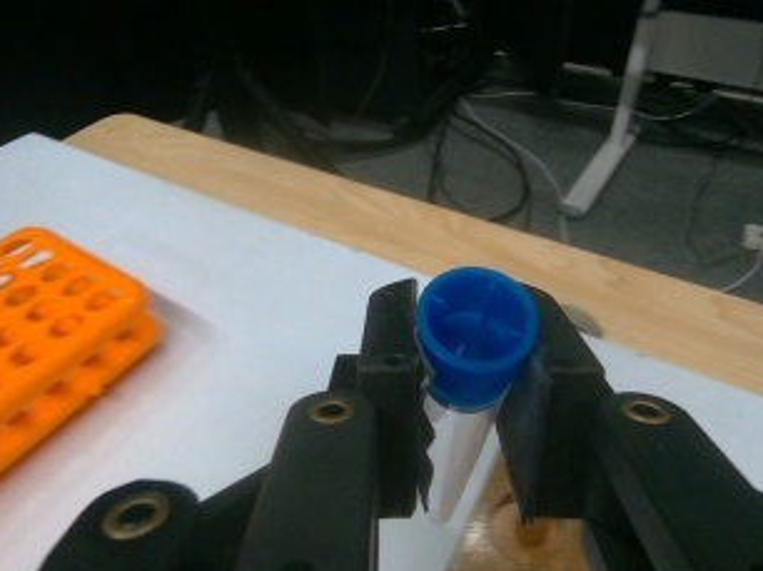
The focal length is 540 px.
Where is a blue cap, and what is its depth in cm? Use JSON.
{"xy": [479, 320], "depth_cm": 8.4}
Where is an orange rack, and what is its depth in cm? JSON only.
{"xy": [8, 340], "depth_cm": 29.0}
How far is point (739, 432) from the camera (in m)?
0.276
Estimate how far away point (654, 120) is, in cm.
171.2
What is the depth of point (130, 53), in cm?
132.9
